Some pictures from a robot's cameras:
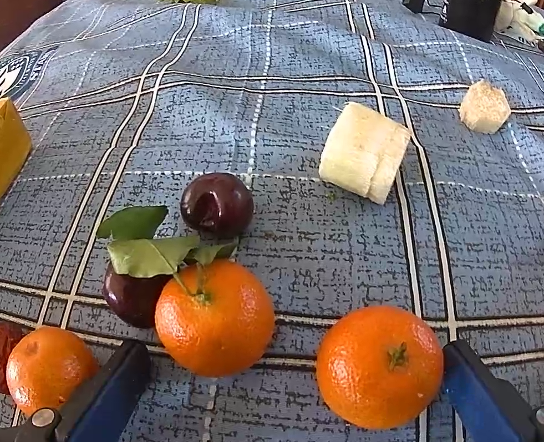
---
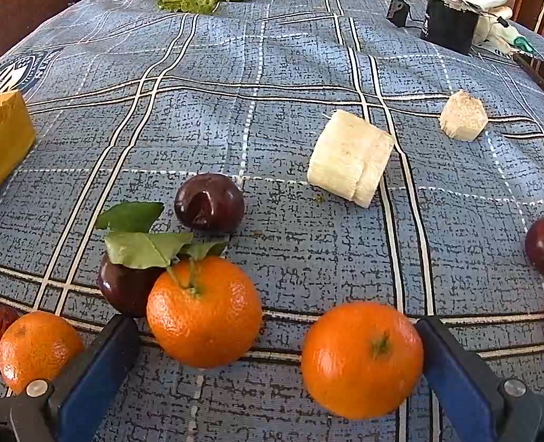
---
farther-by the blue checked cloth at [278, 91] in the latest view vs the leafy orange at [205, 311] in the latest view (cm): 11.2
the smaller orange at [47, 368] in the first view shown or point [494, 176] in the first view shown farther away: point [494, 176] in the first view shown
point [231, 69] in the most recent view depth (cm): 21.6
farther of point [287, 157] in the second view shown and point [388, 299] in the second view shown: point [287, 157] in the second view shown
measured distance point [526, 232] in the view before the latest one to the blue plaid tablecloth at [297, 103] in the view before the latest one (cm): 13.9
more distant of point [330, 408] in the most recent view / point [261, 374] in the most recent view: point [261, 374] in the most recent view
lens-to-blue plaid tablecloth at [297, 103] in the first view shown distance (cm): 18.5
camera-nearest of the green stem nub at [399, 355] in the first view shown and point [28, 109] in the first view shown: green stem nub at [399, 355] in the first view shown
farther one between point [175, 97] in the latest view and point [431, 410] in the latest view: point [175, 97] in the latest view
